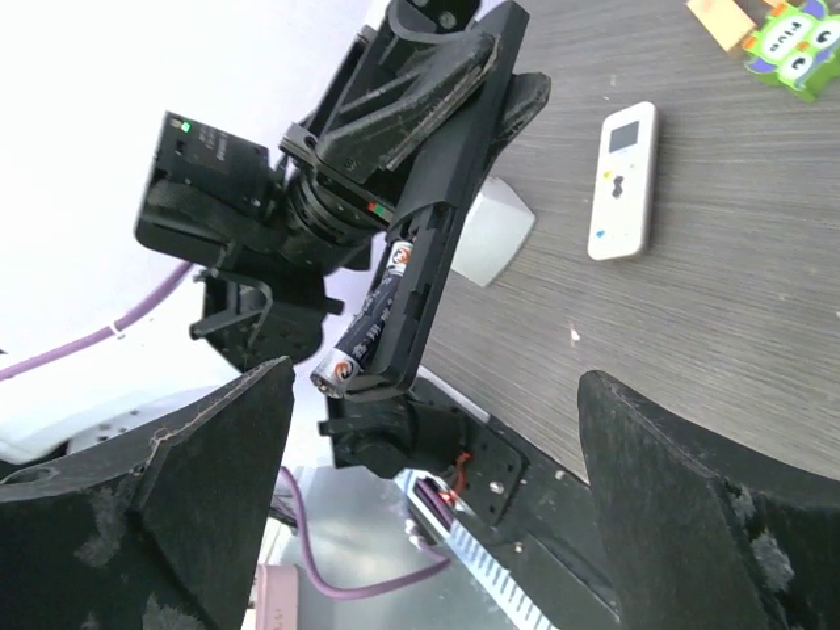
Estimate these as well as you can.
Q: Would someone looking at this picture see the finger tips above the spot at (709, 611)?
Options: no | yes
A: yes
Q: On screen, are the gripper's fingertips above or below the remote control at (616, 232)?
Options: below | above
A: below
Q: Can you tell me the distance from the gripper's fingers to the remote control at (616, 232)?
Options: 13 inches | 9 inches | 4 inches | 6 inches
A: 13 inches
